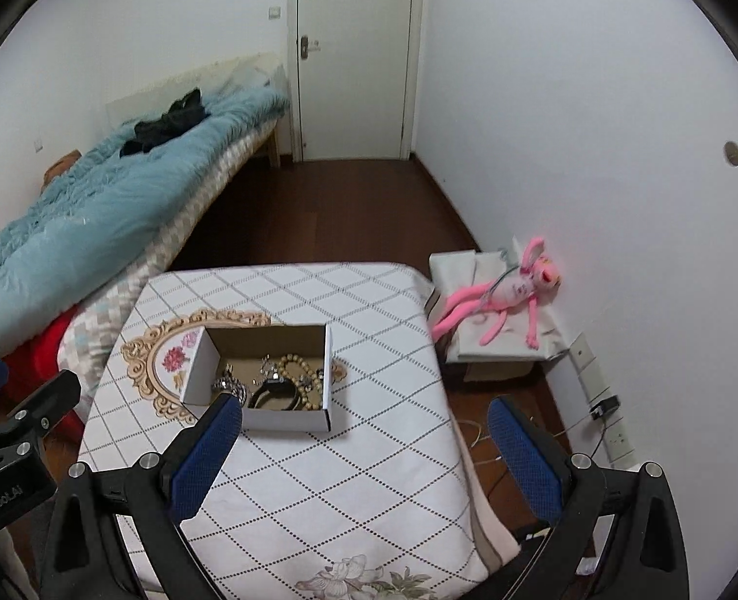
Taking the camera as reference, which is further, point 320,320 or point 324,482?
point 320,320

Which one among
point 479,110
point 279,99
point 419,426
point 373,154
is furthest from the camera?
point 373,154

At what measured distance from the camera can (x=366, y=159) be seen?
2.281 meters

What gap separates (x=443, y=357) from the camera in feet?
2.798

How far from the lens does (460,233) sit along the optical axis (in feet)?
4.894

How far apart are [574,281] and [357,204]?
1.292 m

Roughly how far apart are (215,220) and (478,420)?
166.3 centimetres

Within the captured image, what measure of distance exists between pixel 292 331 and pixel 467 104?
4.553 feet

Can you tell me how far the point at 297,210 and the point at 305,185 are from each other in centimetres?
35.9

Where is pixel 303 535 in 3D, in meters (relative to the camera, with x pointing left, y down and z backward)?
(0.073, 0.264, -0.256)

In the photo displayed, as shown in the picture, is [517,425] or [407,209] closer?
[517,425]

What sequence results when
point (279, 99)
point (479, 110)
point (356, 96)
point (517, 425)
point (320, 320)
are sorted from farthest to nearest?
point (356, 96) > point (279, 99) > point (479, 110) > point (320, 320) > point (517, 425)

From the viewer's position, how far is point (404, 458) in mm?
330

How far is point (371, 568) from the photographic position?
0.758 ft

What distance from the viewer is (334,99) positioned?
1.874 meters

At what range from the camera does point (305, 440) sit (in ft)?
1.121

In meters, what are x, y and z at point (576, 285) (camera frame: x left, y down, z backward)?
(-0.563, -0.043, -0.677)

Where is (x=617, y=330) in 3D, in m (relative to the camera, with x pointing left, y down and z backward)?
(-0.584, 0.065, -0.522)

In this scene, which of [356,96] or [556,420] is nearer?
[556,420]

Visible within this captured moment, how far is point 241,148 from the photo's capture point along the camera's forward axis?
121.0 centimetres

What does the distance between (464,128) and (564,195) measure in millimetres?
803

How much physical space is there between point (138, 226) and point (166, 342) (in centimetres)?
33.1

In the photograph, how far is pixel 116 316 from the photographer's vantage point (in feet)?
1.539
